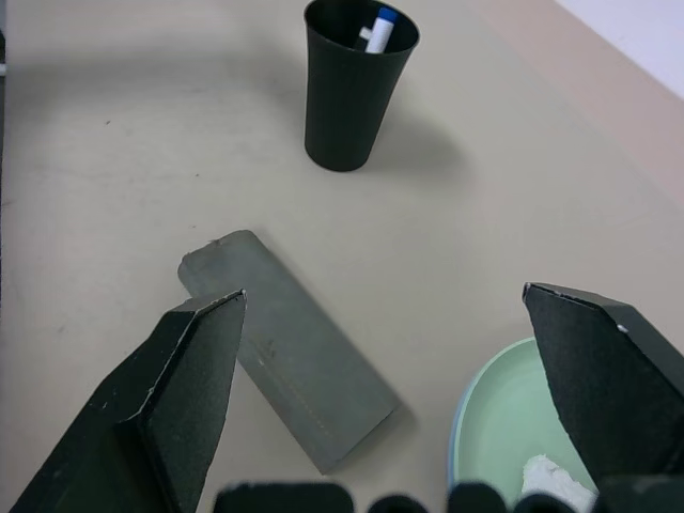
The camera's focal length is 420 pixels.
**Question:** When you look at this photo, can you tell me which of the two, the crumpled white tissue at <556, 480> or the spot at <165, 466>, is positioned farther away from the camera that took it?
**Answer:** The crumpled white tissue at <556, 480> is more distant.

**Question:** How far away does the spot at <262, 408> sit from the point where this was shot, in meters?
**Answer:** About 0.244 meters from the camera.

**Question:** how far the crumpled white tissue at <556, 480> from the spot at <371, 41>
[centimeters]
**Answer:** Somewhere around 31.6 centimeters.

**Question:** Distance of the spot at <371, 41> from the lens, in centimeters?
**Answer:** Looks like 31.5 centimeters.

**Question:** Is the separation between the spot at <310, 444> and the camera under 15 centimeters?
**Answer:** No.

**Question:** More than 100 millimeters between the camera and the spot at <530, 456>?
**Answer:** Yes.

